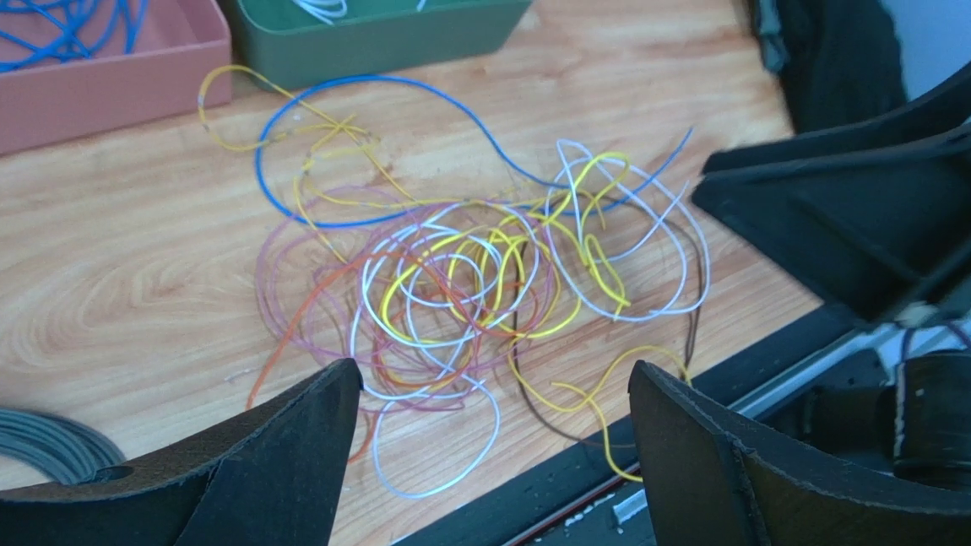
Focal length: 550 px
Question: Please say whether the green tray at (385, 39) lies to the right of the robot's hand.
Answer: no

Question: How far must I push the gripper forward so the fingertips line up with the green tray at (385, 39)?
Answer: 9.4 inches

